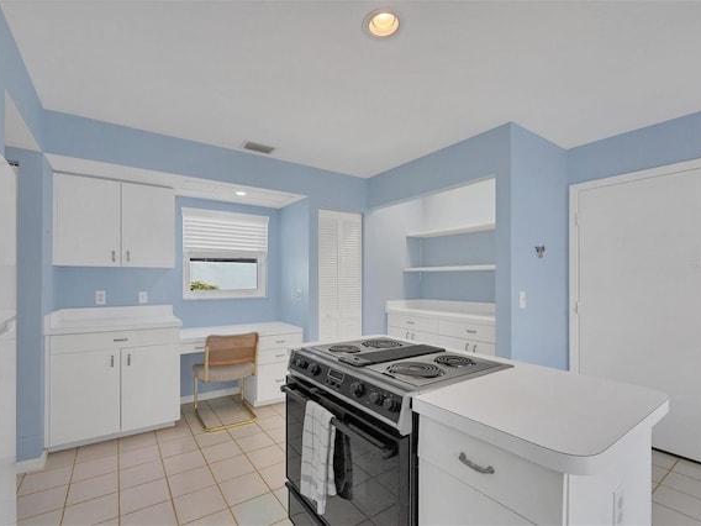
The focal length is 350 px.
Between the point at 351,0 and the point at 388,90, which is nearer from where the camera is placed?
the point at 351,0

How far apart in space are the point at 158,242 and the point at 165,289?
59cm

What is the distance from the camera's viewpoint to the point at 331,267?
3900 millimetres

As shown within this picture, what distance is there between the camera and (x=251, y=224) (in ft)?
13.4

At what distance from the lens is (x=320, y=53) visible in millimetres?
1829

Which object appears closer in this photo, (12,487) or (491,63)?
(12,487)

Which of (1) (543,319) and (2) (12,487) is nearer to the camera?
(2) (12,487)

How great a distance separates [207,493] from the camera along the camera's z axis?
6.99 ft

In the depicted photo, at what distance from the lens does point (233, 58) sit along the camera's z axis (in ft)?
6.13

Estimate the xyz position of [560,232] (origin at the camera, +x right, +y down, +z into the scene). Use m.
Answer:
(1.85, -0.27, 3.12)

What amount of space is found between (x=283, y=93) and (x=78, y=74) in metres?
1.19

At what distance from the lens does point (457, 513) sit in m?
1.06

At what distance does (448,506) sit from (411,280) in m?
3.51

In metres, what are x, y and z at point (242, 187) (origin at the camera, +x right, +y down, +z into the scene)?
(-1.03, -0.72, 3.27)

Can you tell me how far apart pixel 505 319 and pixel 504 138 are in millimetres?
1366

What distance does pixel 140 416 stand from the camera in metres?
2.83

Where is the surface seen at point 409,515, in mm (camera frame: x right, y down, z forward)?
(196, 849, 1177)

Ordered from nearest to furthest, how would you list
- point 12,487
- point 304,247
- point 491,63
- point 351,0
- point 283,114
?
point 12,487
point 351,0
point 491,63
point 283,114
point 304,247

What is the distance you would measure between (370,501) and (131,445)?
92.7 inches

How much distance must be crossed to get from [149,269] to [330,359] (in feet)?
8.60

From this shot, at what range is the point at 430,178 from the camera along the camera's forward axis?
3.34 metres

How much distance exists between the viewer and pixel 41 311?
2396 millimetres

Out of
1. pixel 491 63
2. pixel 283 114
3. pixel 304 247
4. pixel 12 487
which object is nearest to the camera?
pixel 12 487
